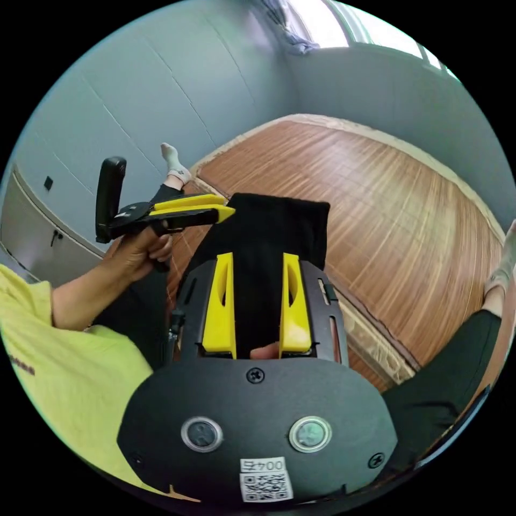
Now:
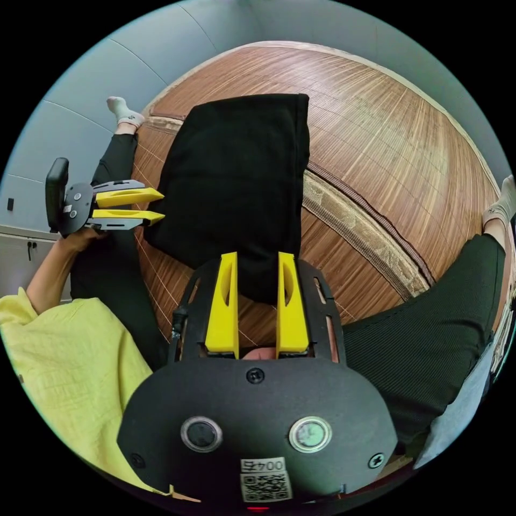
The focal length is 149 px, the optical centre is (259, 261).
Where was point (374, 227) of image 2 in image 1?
[370, 329]
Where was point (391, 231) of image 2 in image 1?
[384, 332]
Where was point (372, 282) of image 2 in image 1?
[361, 373]
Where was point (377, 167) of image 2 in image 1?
[382, 274]
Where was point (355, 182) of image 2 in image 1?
[360, 289]
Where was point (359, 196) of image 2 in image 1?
[361, 304]
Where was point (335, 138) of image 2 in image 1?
[350, 246]
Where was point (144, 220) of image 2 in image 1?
moved
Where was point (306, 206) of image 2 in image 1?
hidden
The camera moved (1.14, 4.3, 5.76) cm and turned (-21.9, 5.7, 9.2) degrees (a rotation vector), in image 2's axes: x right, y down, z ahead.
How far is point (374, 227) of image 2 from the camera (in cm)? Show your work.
Same point in image 1: (370, 329)
Lens distortion: too large to triangulate
Depth by eye: about 14.8 cm
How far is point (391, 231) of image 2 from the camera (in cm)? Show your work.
Same point in image 1: (384, 332)
Lens distortion: too large to triangulate
Depth by eye: about 14.1 cm
